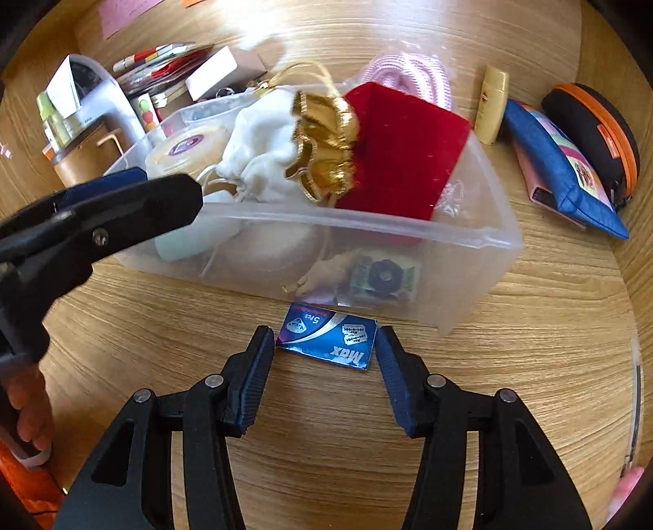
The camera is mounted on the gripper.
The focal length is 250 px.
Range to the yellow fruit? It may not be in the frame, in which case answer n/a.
n/a
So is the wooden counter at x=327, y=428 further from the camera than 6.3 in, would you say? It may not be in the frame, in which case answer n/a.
Nope.
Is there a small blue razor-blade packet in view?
Yep.
